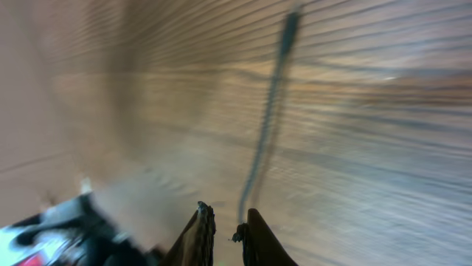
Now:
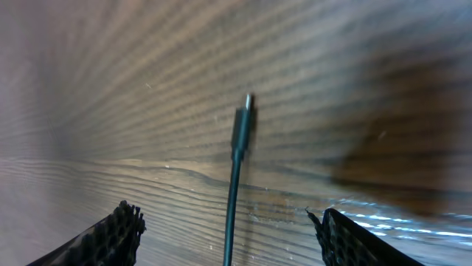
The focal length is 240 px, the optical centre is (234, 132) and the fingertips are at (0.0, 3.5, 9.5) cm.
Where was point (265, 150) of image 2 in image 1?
[304, 48]
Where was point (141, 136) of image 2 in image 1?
[203, 44]
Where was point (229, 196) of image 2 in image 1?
[270, 88]
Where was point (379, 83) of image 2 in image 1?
out of view
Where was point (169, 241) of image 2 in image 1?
[218, 130]
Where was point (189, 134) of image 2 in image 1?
[244, 40]
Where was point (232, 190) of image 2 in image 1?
[273, 83]
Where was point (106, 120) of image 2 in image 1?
[174, 33]
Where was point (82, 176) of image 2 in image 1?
[147, 83]
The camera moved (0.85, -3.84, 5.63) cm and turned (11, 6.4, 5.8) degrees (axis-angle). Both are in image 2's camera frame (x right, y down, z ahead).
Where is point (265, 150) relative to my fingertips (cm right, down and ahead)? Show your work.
In image 1: (304, 48)
Lens distortion: small
Corrected for the turn = (304, 48) rotated by (-11, -6.4, -5.8) degrees = (267, 94)
Parallax in y = 94 - 150 = -56 px
Pixels from centre = 94 - 132 = -38 px
Depth = (focal length * move down - pixels from centre * move ahead) / parallax = (240 * (-3.84) - (-38) * 5.63) / (-56) = (-921.6 - (-213.94)) / (-56) = -707.66 / (-56) = 12.6 cm
Right of the camera = (x - centre x) * depth / focal length = (265 - 234) * 12.6 / 240 = 1.6 cm
Down from the camera = (y - centre y) * depth / focal length = (150 - 132) * 12.6 / 240 = 0.9 cm
Offset = (right, down, depth) - fingertips = (1.6, 0.9, 12.6) - (0.0, 3.5, 9.5) = (1.6, -2.6, 3.1) cm
Would the fingertips close on that exact spot? no
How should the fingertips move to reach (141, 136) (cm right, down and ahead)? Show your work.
In image 1: (203, 44)
Lens distortion: small
Corrected for the turn = (203, 44) rotated by (-11, -6.4, -5.8) degrees = (171, 97)
Parallax in y = 97 - 136 = -39 px
Pixels from centre = 97 - 132 = -35 px
Depth = (focal length * move down - pixels from centre * move ahead) / parallax = (240 * (-3.84) - (-35) * 5.63) / (-39) = (-921.6 - (-197.05)) / (-39) = -724.55 / (-39) = 18.6 cm
Right of the camera = (x - centre x) * depth / focal length = (141 - 234) * 18.6 / 240 = -7.2 cm
Down from the camera = (y - centre y) * depth / focal length = (136 - 132) * 18.6 / 240 = 0.3 cm
Offset = (right, down, depth) - fingertips = (-7.2, 0.3, 18.6) - (0.0, 3.5, 9.5) = (-7.2, -3.2, 9.1) cm
Would the fingertips close on that exact spot? no
